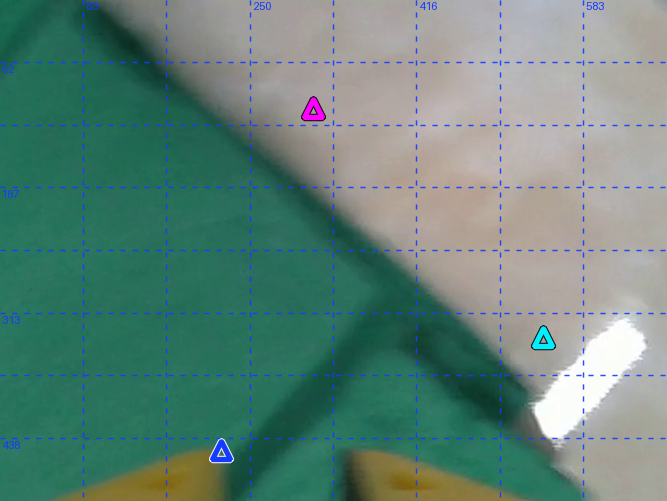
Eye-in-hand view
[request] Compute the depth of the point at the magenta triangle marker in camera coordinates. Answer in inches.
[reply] 7.1
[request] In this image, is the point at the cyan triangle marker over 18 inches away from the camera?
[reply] no
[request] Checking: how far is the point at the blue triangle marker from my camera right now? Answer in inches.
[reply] 7.5
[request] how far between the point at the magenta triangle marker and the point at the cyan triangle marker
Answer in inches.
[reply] 3.7
